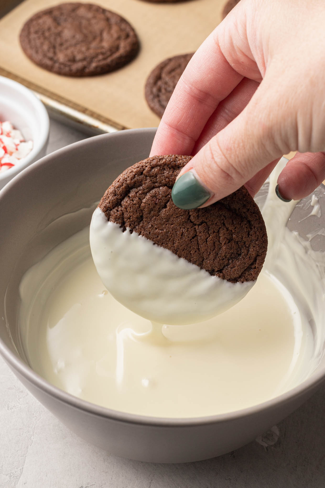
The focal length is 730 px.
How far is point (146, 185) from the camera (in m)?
0.294
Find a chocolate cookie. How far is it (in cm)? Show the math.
Position in the image: (187, 230)
Edges: (113, 183), (263, 257)
Apparent size = sqrt((263 - 113)**2 + (257 - 183)**2) = 167 px
Actual size ~ 6.8 cm
Distance from the camera = focal length * actual size / apparent size = 730 * 6.8 / 167 = 29.7 cm
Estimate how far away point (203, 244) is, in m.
0.298
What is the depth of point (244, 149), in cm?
25.5
